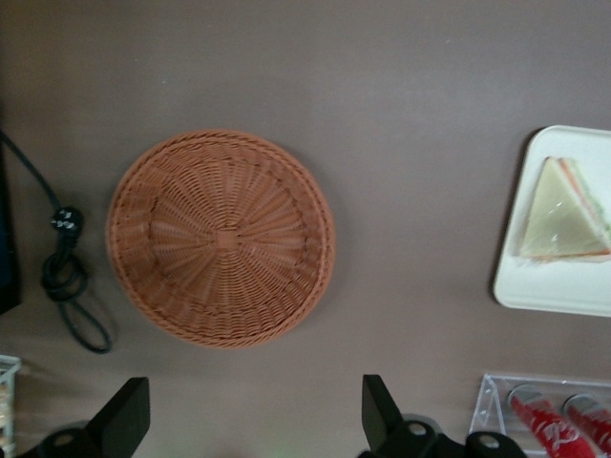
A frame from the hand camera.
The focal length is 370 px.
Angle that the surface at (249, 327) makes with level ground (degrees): 49
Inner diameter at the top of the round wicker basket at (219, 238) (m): 0.27
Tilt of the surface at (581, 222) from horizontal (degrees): 2
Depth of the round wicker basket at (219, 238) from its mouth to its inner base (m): 0.04
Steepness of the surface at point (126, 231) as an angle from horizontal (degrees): 56
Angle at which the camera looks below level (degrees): 77
